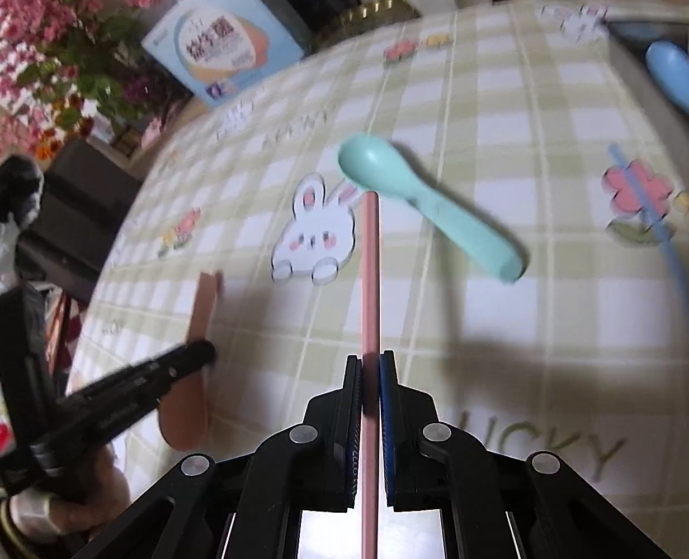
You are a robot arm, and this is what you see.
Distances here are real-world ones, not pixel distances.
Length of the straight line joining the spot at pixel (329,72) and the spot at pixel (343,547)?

approx 0.442 m

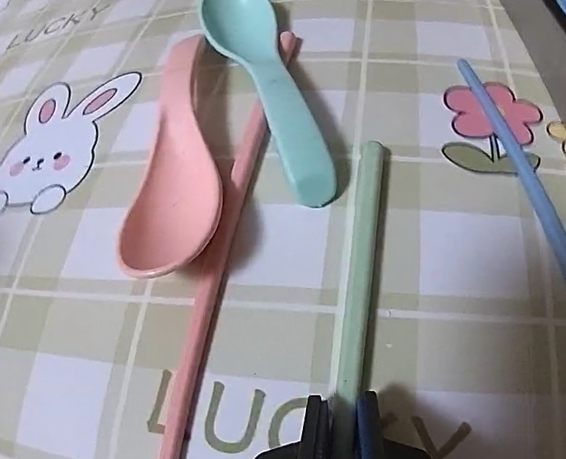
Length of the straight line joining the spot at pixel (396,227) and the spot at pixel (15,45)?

approx 0.322 m

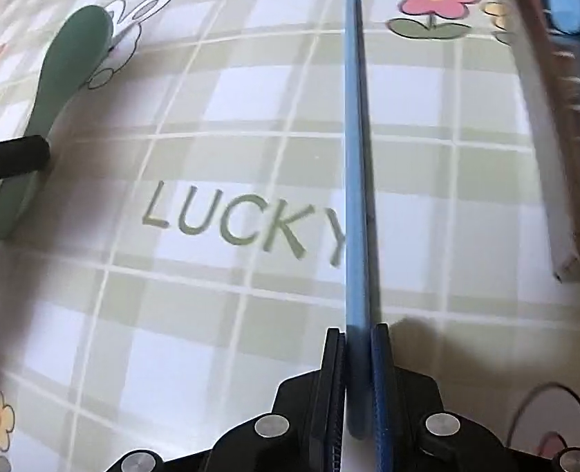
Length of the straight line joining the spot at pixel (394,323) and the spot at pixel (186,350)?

approx 0.072 m

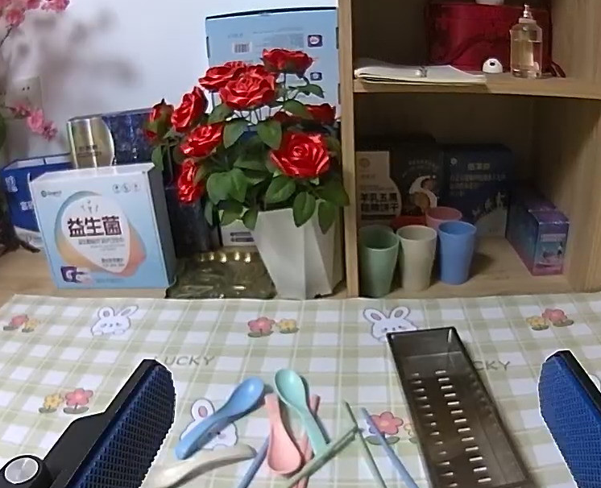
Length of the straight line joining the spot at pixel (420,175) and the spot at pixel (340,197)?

approx 0.288 m

